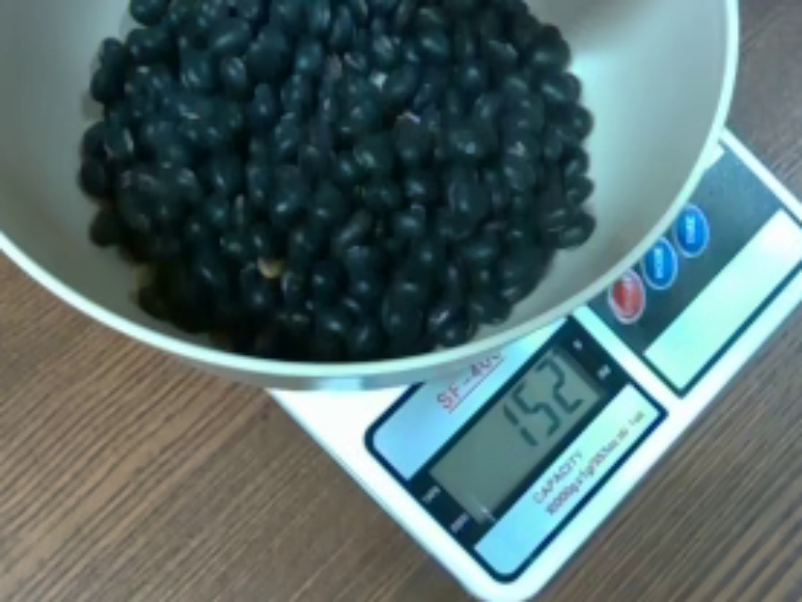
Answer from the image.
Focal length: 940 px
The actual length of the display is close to 2.0 inches.
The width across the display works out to 0.8 inches.
